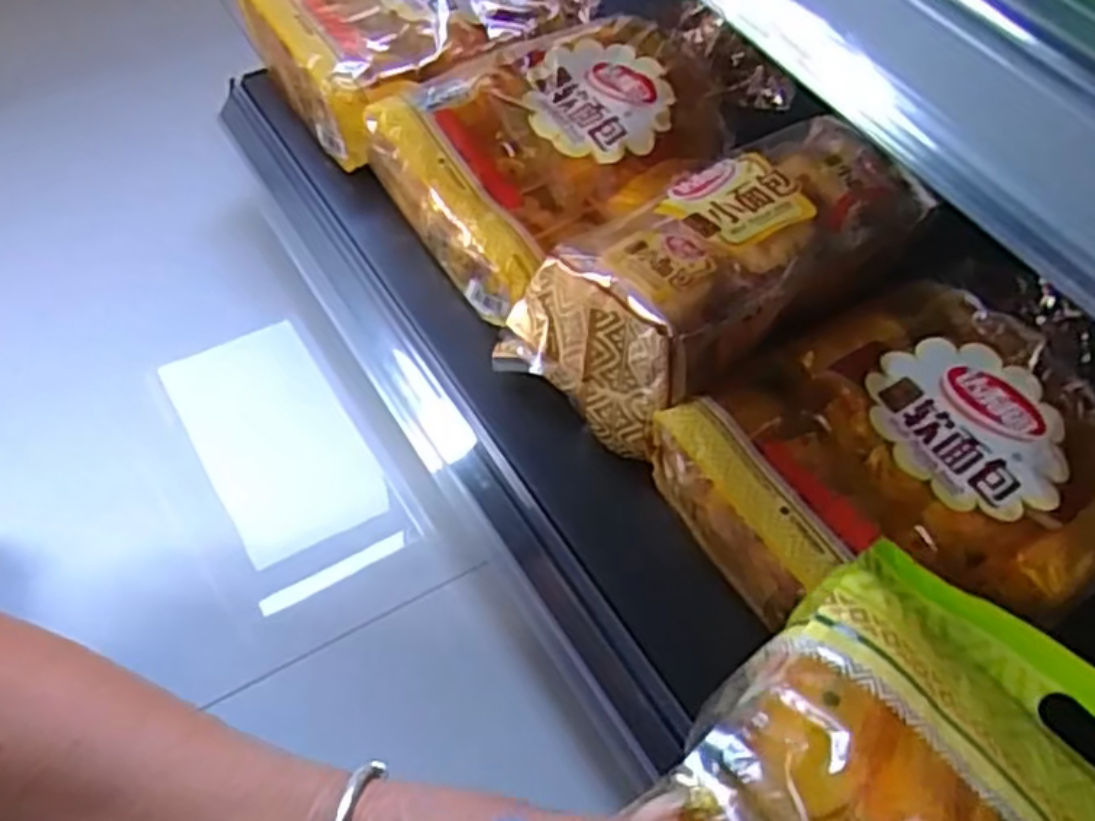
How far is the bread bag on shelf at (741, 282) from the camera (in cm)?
53.7
